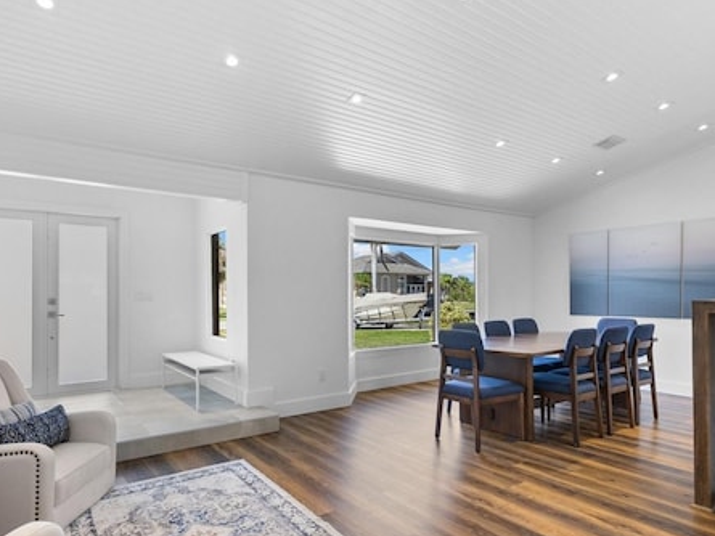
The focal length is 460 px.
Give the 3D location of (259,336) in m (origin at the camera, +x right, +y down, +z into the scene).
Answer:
(-1.04, 0.72, 4.69)

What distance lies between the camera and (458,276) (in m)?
7.47

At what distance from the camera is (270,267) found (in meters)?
4.83

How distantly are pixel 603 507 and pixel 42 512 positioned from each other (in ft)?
10.4

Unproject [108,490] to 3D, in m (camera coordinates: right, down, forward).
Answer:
(-1.65, 1.48, 2.81)

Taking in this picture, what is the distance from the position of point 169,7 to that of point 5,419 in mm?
2577

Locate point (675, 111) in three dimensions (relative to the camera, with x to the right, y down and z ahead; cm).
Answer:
(331, -162, 526)

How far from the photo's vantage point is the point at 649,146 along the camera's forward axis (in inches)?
238

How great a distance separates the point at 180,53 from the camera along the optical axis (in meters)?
3.04

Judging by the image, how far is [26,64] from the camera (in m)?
2.85

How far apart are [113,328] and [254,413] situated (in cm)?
247

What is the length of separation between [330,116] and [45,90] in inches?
85.3

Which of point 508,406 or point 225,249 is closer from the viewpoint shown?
point 508,406

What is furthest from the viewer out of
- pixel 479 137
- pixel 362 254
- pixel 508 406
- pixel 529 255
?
pixel 529 255

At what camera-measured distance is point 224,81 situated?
339 cm

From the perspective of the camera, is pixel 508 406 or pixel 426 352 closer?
pixel 508 406

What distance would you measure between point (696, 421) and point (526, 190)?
4366mm

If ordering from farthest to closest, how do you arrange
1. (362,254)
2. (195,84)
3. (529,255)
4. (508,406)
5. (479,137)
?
(529,255) → (362,254) → (479,137) → (508,406) → (195,84)

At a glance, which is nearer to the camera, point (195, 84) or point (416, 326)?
point (195, 84)

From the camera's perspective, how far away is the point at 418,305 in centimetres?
719

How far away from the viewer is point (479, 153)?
17.7ft

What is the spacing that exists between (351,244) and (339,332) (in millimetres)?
1104

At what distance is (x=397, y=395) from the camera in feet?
19.4
